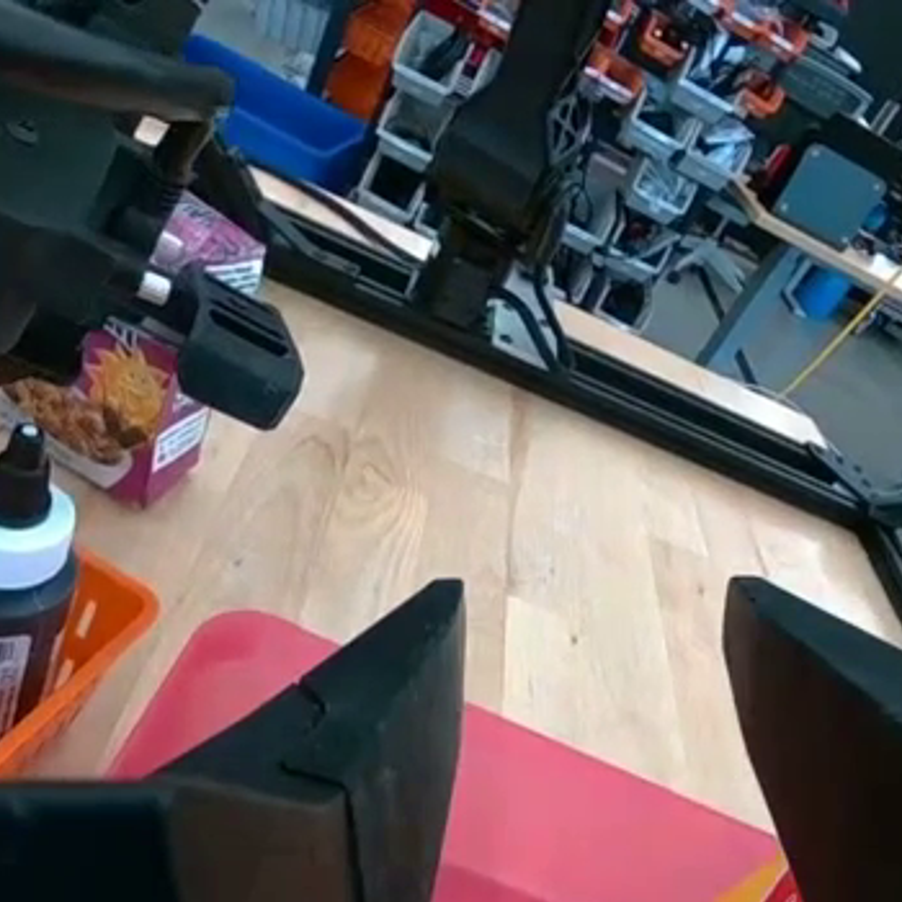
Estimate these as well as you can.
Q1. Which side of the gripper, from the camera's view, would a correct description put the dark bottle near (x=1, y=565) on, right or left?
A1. Left.

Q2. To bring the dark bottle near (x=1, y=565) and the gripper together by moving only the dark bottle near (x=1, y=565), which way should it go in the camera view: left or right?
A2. Right.

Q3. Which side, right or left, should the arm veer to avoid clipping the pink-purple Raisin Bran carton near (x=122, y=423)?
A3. Right.

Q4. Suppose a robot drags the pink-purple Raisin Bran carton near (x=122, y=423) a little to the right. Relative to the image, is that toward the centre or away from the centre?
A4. Toward the centre.

